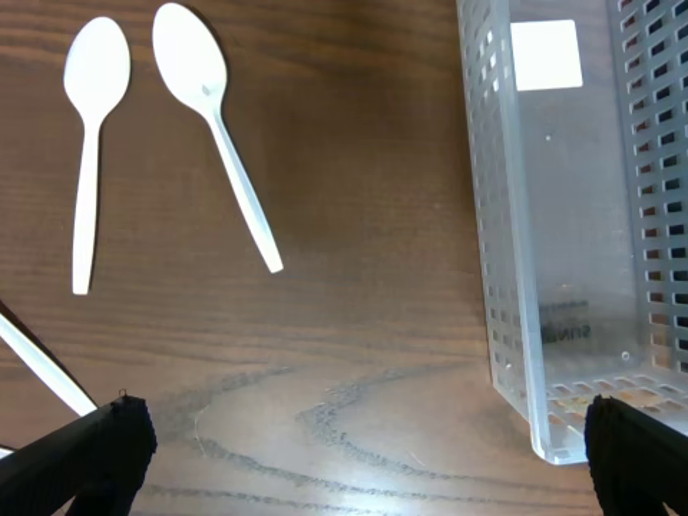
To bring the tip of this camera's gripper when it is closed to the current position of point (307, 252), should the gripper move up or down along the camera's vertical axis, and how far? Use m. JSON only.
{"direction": "up", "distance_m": 0.037}

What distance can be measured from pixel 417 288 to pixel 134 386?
0.18m

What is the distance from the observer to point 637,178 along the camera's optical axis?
292mm

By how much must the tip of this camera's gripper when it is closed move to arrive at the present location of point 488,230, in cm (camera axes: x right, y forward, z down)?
(8.2, 17.6, -5.0)

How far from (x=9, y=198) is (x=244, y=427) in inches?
7.79

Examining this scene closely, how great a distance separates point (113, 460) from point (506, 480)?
10.87 inches

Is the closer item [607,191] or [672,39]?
[672,39]

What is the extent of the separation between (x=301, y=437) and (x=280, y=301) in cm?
8.6

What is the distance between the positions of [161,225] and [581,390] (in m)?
0.28

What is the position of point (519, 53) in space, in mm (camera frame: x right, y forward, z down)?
(115, 299, -134)

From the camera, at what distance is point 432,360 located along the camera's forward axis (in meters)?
0.29

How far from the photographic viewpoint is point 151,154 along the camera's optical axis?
0.950ft

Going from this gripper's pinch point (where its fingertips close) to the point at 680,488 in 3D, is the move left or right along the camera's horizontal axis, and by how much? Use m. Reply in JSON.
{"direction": "right", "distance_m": 0.045}

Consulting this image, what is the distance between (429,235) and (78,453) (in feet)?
0.80

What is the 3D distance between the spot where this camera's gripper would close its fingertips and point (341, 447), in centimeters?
21.2

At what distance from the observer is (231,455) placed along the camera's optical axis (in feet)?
0.94

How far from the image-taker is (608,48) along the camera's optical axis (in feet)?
0.99

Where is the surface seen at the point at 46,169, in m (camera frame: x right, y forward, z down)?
(-0.179, 0.287, -0.053)

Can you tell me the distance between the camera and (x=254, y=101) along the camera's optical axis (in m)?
0.29

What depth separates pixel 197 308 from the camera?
0.947 ft

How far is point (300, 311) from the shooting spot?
291 millimetres

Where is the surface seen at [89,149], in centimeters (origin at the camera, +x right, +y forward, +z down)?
(-15.4, 28.8, -6.6)

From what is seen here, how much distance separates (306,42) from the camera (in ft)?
0.97
